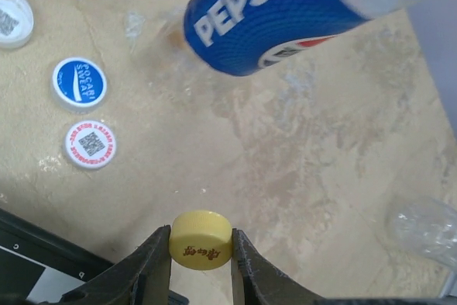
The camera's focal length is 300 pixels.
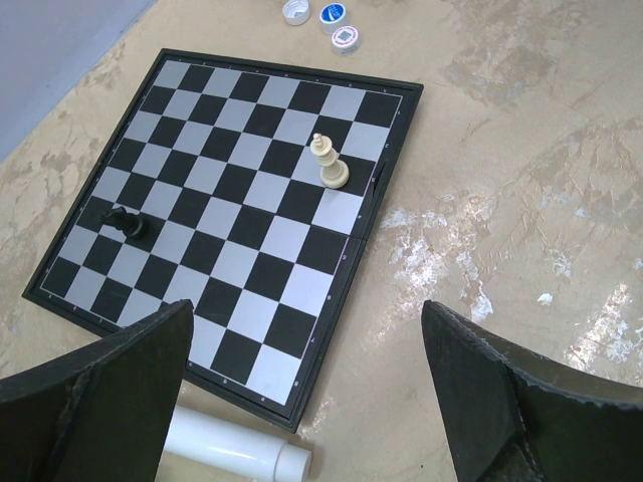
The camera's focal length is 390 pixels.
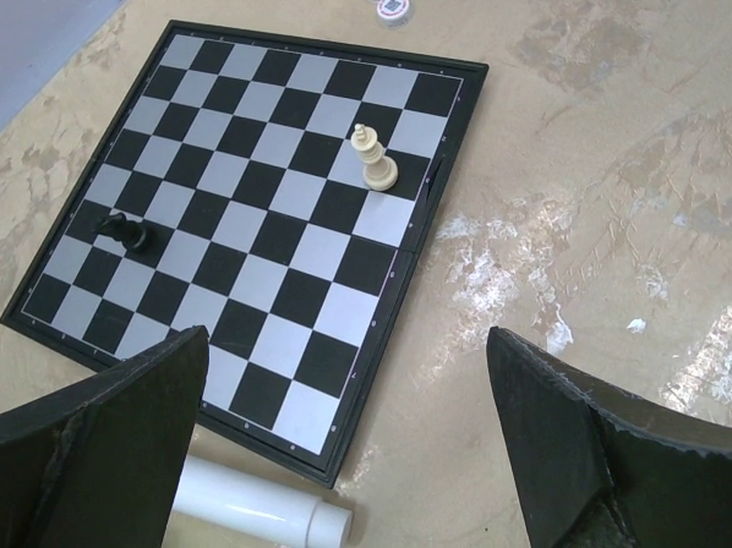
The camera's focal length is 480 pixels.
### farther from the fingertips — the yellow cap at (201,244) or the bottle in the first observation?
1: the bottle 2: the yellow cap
1

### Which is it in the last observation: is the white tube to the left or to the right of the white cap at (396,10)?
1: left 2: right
1

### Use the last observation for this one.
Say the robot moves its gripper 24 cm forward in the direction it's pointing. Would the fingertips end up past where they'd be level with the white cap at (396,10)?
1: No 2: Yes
1

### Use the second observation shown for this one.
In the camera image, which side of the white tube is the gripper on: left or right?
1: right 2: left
1

